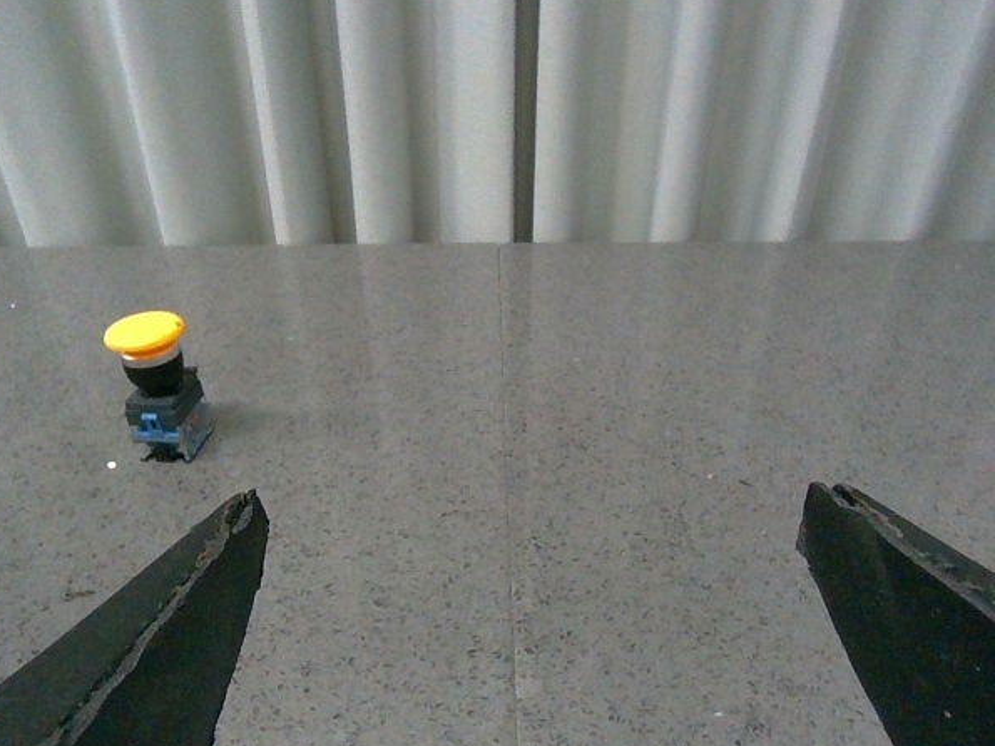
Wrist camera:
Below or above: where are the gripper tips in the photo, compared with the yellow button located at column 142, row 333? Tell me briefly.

The gripper tips appear below the yellow button located at column 142, row 333 in the photo.

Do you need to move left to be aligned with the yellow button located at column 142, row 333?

Yes

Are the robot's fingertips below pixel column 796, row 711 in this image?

No.

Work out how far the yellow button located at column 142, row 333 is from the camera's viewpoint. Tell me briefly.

About 33.2 centimetres from the camera.

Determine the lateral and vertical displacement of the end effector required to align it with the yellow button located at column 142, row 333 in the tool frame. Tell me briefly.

You'd move 16.8 centimetres to the left and 8.6 centimetres down.

